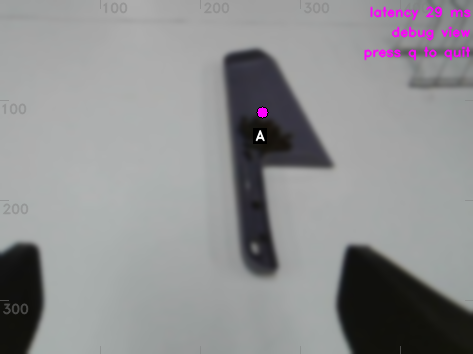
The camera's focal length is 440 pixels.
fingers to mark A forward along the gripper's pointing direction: 43.1 cm
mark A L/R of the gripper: Right
